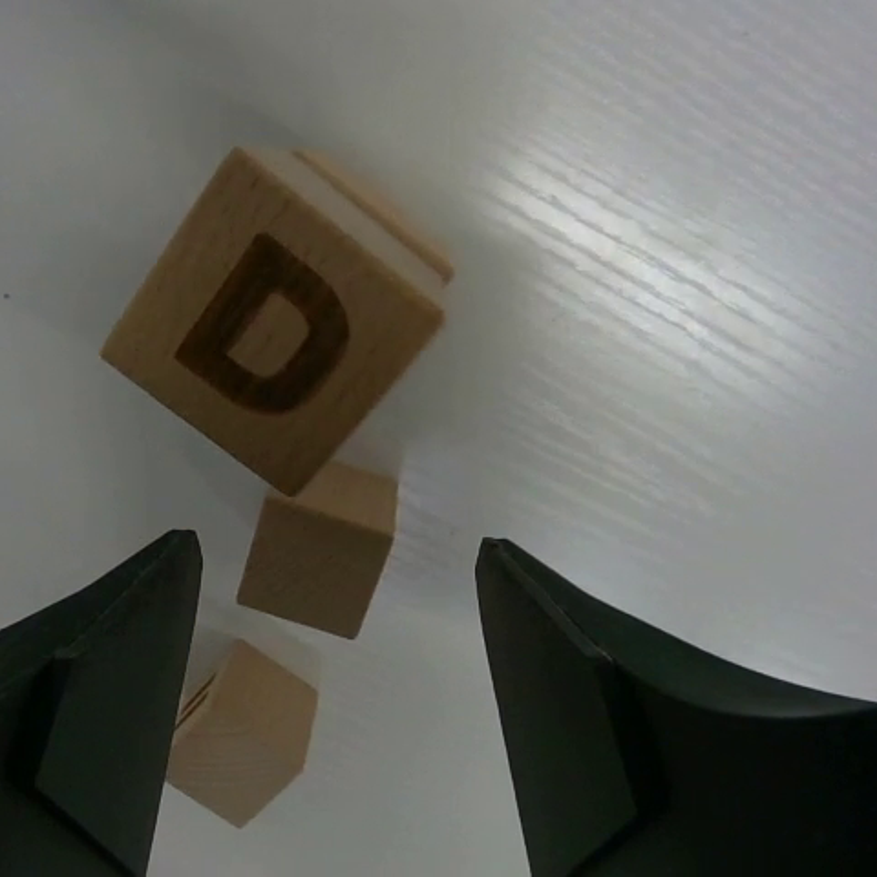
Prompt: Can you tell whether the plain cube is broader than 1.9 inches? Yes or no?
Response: No

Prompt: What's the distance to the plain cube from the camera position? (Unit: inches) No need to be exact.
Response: Approx. 6 inches

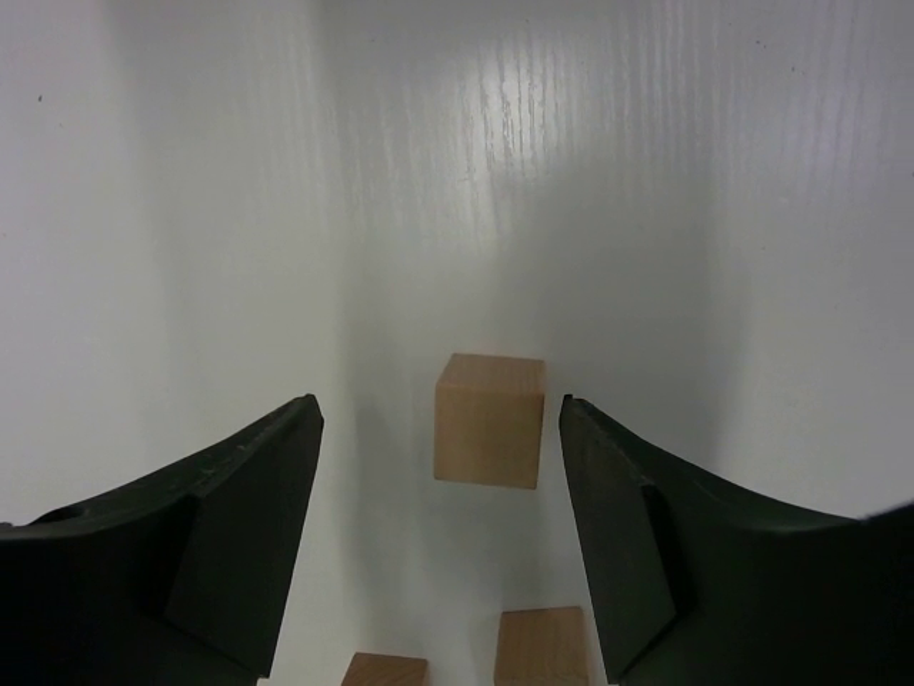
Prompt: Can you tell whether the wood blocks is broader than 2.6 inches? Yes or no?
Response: No

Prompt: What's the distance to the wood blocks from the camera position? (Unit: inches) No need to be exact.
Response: Approx. 6 inches

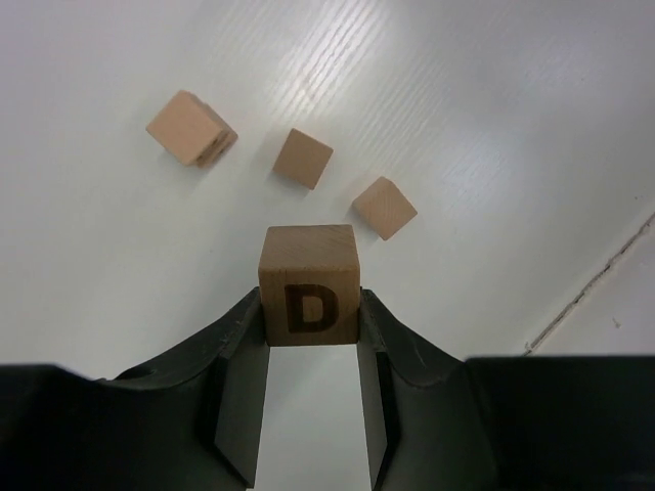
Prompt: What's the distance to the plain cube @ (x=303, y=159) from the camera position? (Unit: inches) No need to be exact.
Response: Approx. 10 inches

